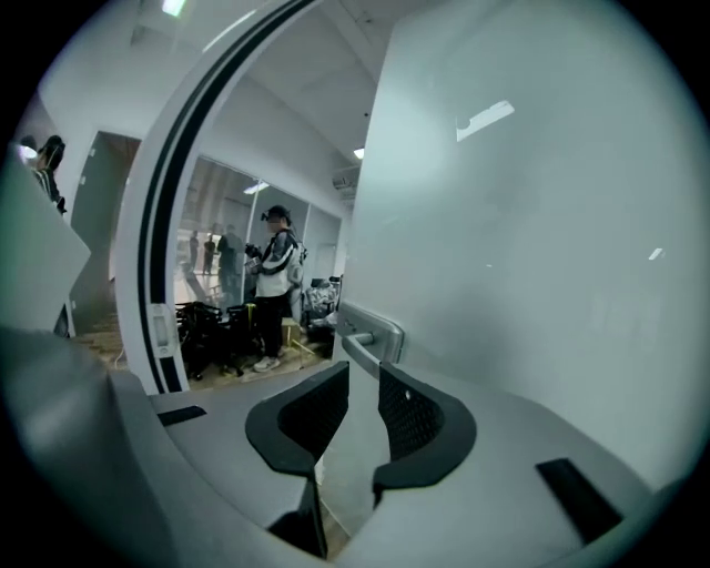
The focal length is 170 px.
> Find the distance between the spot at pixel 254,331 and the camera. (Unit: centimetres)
168.4 cm from the camera.
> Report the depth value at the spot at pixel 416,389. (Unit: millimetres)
Its depth is about 65 mm.
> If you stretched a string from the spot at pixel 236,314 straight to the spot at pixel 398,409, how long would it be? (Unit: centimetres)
200.6 cm or so.
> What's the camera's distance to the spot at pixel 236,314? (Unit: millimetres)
Roughly 1554 mm.
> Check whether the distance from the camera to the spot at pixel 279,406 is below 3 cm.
nope
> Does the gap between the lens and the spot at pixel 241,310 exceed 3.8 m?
nope
